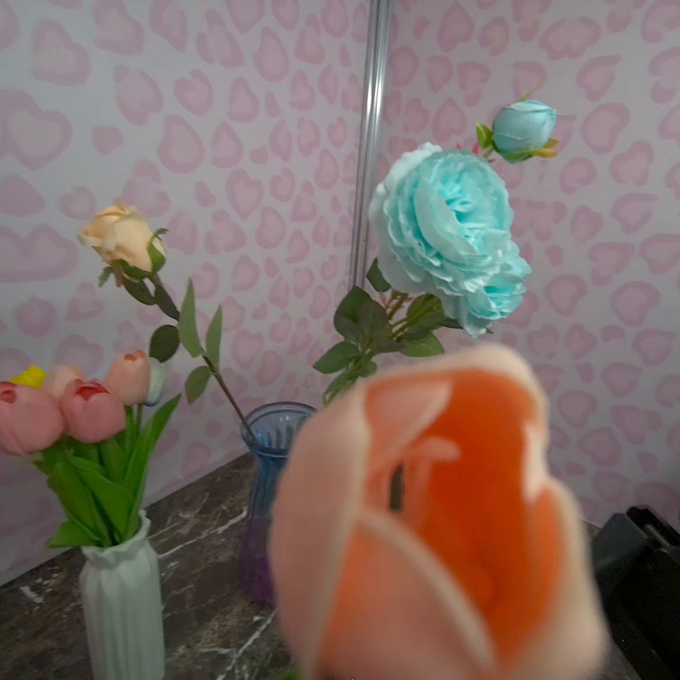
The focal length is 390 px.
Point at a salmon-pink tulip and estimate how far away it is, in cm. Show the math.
Pixel: (21, 415)
Edge pixels: (13, 383), (31, 453)
Size in the image = √((31 − 13)² + (453 − 383)²) = 72 px
Physical size ≈ 4.3 cm
Distance from the camera = focal length × physical size ÷ size in the image = 390 × 4.3 ÷ 72 = 23.3 cm
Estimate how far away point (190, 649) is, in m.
0.440
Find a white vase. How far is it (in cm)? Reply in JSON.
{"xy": [119, 581], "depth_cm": 34.1}
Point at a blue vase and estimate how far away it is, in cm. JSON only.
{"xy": [271, 427], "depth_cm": 48.9}
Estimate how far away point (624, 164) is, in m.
0.636
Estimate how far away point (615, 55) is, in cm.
61.7
